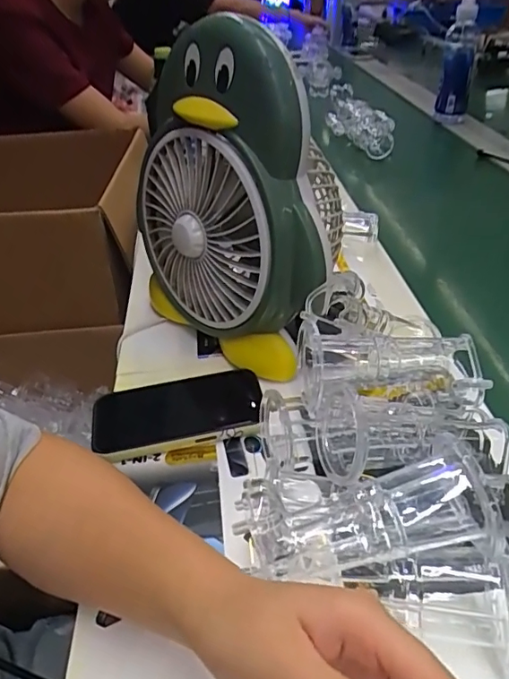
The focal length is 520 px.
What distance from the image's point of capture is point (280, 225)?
0.42m

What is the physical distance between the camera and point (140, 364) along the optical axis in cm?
53.1

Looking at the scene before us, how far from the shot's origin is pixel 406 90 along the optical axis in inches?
55.14

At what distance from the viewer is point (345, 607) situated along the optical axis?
20.7cm

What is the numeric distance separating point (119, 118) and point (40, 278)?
47.5 centimetres

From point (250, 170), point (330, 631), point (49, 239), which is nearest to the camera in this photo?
point (330, 631)

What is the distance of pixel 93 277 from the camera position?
780mm

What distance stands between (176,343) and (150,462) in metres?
0.16

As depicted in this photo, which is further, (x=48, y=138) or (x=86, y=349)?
(x=48, y=138)

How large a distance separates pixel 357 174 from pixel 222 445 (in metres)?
0.87

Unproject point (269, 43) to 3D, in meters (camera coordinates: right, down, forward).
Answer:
(0.011, -0.217, 0.384)

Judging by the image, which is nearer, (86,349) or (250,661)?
(250,661)

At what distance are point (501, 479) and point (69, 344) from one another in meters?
0.64

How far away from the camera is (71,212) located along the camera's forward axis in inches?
29.67

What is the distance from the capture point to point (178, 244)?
0.48m

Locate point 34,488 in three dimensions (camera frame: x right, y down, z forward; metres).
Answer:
(-0.146, 0.099, 0.346)

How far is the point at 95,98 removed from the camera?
1091mm

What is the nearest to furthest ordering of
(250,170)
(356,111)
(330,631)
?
(330,631) < (250,170) < (356,111)

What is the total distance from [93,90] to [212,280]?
0.81 meters

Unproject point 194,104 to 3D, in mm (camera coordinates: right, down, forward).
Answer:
(-48, -191, 425)

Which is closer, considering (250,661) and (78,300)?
(250,661)

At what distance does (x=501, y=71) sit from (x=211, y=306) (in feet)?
4.12

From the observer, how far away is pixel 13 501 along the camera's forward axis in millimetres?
344
